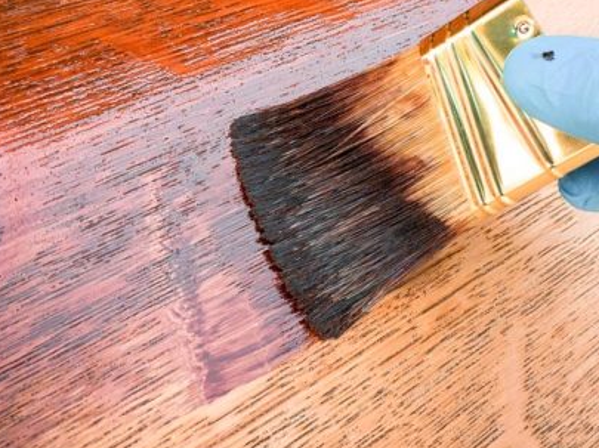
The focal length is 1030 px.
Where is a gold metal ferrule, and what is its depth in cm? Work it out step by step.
Position in the image: (488, 110)
Endpoints: (465, 12), (524, 195)
Span in the image = √((524 - 465)² + (195 - 12)²) = 192 px
Real span ≈ 5.2 cm
Depth = focal length · real span / span in the image = 1030 · 5.2 / 192 = 27.9 cm
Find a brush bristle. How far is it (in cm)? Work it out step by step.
Position in the image: (349, 189)
Endpoints: (314, 331), (382, 65)
Span in the image = √((382 - 314)² + (331 - 65)²) = 275 px
Real span ≈ 7.4 cm
Depth = focal length · real span / span in the image = 1030 · 7.4 / 275 = 27.7 cm
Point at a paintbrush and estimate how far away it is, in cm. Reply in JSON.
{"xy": [462, 117], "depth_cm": 27.8}
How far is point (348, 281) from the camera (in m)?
0.269
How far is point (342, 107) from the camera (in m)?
0.282
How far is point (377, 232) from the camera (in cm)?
27.4
